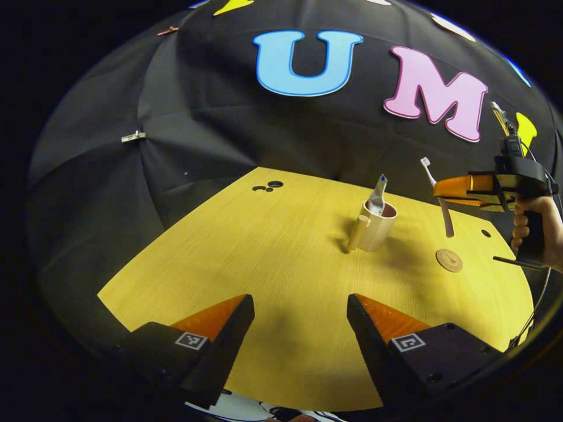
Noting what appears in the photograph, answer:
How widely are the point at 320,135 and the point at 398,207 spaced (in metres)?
0.359

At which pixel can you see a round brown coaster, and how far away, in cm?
[449, 259], 30.7 cm

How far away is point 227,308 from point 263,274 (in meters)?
0.195

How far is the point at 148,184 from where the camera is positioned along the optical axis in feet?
1.844

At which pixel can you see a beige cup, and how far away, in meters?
[377,227], 0.324 meters

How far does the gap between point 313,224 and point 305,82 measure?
1.488 feet

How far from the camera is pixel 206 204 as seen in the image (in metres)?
0.485

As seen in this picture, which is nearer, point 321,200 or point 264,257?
point 264,257

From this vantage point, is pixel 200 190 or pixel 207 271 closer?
pixel 207 271

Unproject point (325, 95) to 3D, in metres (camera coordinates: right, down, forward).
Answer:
(0.113, -0.379, 0.432)

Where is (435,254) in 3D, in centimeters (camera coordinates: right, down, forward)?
(37.3, 11.9, 33.4)

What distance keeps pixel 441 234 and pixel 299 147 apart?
0.553 m

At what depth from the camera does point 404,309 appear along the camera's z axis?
22.6 cm

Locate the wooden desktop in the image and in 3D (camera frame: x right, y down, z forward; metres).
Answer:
(280, 246), at (-0.003, 0.080, 0.366)

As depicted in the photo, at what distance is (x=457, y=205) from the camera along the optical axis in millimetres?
484

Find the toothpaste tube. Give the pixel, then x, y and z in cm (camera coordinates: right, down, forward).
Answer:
(377, 195), at (18.6, -3.6, 33.1)

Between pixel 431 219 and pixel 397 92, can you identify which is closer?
pixel 397 92

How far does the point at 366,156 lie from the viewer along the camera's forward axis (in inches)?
20.79

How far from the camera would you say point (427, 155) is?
42.4cm

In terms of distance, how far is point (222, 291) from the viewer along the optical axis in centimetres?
26.6

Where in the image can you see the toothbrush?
(448,220)

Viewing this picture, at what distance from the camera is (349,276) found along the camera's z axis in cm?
30.0
